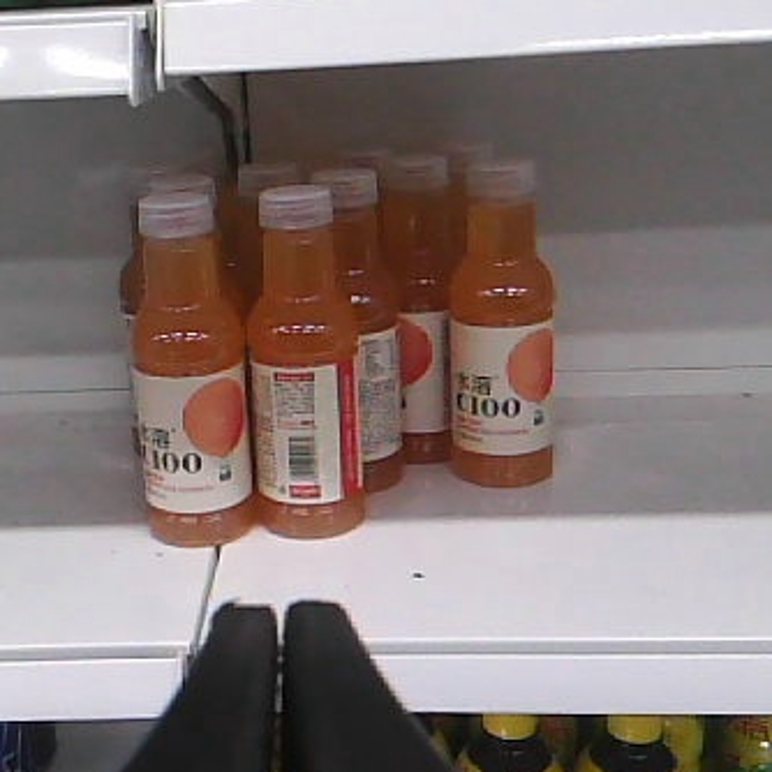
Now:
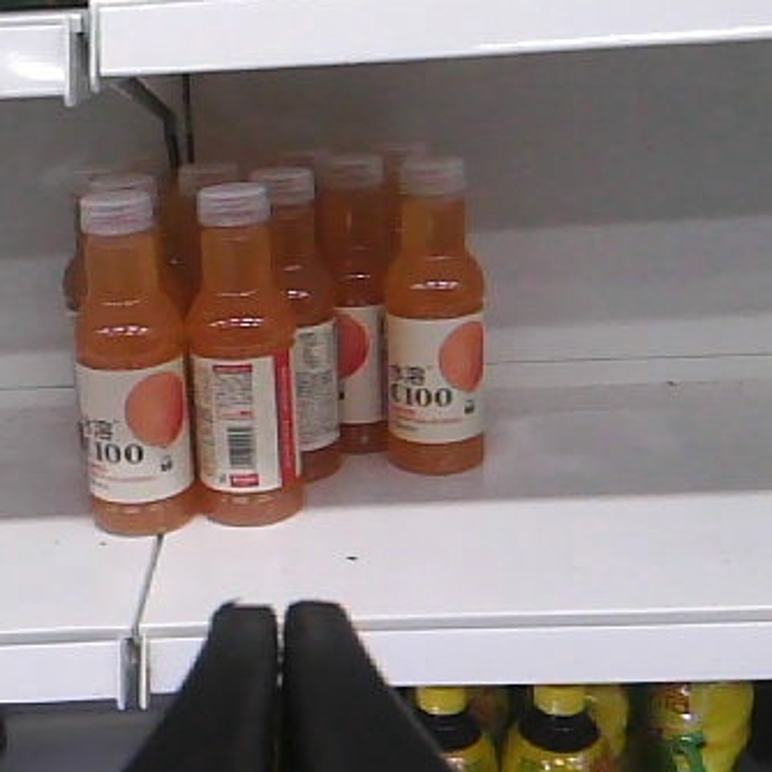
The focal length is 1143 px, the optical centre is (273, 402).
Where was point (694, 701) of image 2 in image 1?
out of view
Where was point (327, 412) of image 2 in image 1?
[389, 421]
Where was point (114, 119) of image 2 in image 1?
[174, 118]
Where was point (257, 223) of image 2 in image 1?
[320, 226]
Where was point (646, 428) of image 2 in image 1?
[723, 441]
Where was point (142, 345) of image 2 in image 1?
[201, 351]
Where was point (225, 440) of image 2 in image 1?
[285, 449]
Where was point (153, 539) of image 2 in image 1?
[211, 551]
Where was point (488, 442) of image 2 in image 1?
[558, 455]
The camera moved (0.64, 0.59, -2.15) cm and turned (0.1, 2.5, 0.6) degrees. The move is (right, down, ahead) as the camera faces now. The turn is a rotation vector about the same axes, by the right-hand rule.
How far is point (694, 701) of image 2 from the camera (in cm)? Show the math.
In image 1: out of view, so can't triangulate
Estimated depth: about 72.8 cm
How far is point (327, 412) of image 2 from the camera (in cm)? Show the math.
In image 1: (389, 421)
Lens distortion: small
Corrected for the turn = (389, 421) rotated by (-0.1, -2.5, -0.6) degrees = (339, 422)
Parallax in x = 339 - 327 = 12 px
Pixels from centre = 339 - 273 = 66 px
Depth = (focal length * move right - pixels from centre * move ahead) / parallax = (1143 * 0.64 - 66 * (-2.15)) / 12 = (731.52 - (-141.9)) / 12 = 873.42 / 12 = 72.8 cm
